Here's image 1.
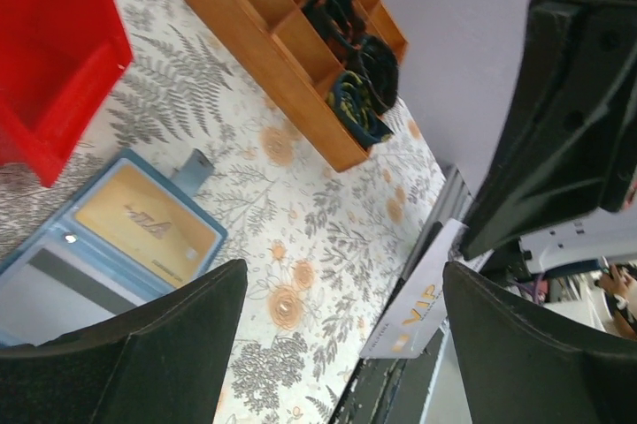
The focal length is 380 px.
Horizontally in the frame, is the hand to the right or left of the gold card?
Right.
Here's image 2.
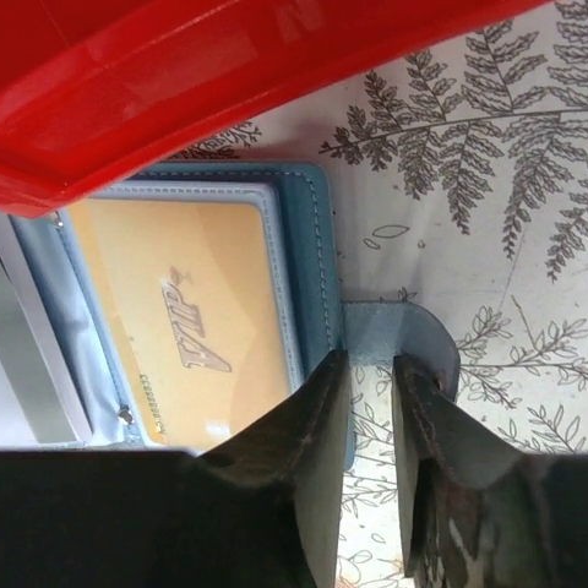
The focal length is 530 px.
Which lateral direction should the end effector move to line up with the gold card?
Left.
